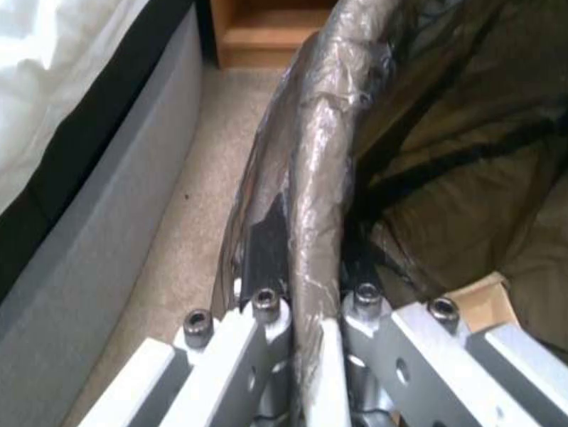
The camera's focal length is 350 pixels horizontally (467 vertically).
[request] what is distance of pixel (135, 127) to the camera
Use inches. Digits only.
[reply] 26.3
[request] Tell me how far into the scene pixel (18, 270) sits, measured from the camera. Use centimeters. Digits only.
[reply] 44.4
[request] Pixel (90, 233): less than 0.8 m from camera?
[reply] Yes.
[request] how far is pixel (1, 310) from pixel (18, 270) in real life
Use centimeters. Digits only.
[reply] 4.1
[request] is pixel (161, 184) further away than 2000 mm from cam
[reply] No.
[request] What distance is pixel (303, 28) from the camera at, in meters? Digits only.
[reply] 1.132
